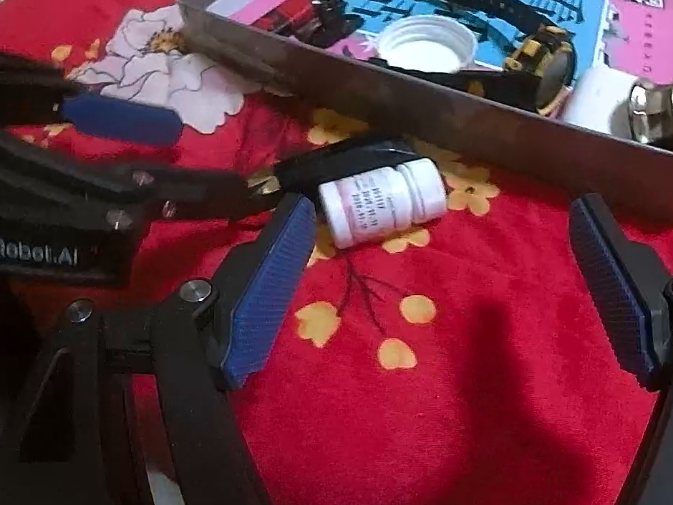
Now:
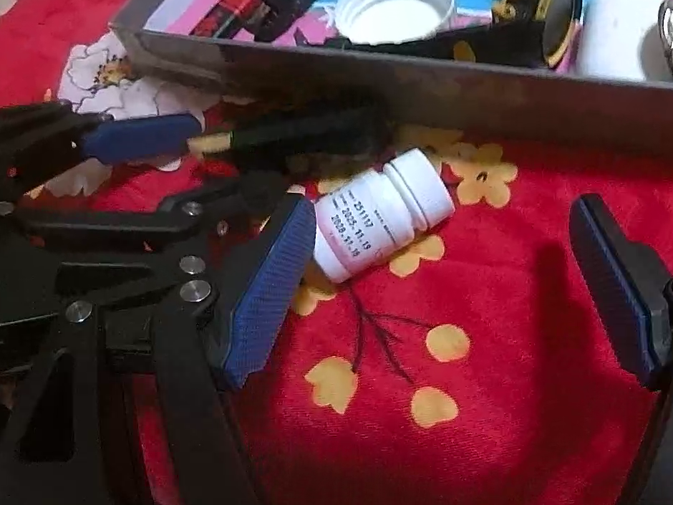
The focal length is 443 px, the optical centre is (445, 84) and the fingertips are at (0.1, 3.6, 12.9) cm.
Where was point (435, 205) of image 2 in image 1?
[433, 203]
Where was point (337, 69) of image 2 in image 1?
[372, 83]
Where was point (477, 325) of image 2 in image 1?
[445, 300]
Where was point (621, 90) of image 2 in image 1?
[592, 138]
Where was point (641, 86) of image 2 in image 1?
[607, 137]
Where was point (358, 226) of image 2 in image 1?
[372, 206]
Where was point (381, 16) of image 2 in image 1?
[413, 52]
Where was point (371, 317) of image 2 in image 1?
[359, 278]
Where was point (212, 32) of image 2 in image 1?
[268, 30]
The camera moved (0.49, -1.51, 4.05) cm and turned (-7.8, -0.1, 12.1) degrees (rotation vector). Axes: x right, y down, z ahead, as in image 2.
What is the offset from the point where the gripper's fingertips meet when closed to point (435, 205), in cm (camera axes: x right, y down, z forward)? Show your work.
Same point in image 1: (433, 203)
Lens distortion: small
Without the rotation = (433, 203) rotated by (7.8, 0.1, -12.1) degrees = (452, 140)
Parallax in y = 140 - 205 = -65 px
Pixels from centre = 140 - 84 = 56 px
Depth = (focal length × move down - pixels from centre × move ahead) / parallax = (443 × (-1.51) - 56 × 4.05) / (-65) = (-668.93 - 226.8) / (-65) = -895.73 / (-65) = 13.8 cm
Right of the camera = (x - centre x) × depth / focal length = (435 - 445) × 13.8 / 443 = -0.3 cm
Down from the camera = (y - centre y) × depth / focal length = (205 - 84) × 13.8 / 443 = 3.8 cm
Offset = (right, down, depth) - fingertips = (-0.3, 3.8, 13.8) - (0.1, 3.6, 12.9) = (-0.4, 0.2, 0.9) cm
Between the fingers? maybe
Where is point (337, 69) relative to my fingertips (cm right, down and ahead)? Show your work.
Same point in image 1: (372, 83)
Lens distortion: small
Without the rotation = (372, 83) rotated by (7.8, 0.1, -12.1) degrees = (367, 38)
Parallax in y = 38 - 69 = -31 px
Pixels from centre = 38 - 84 = -46 px
Depth = (focal length × move down - pixels from centre × move ahead) / parallax = (443 × (-1.51) - (-46) × 4.05) / (-31) = (-668.93 - (-186.3)) / (-31) = -482.63 / (-31) = 15.6 cm
Right of the camera = (x - centre x) × depth / focal length = (337 - 445) × 15.6 / 443 = -3.8 cm
Down from the camera = (y - centre y) × depth / focal length = (69 - 84) × 15.6 / 443 = -0.5 cm
Offset = (right, down, depth) - fingertips = (-3.8, -0.5, 15.6) - (0.1, 3.6, 12.9) = (-3.9, -4.1, 2.7) cm
Between the fingers? no
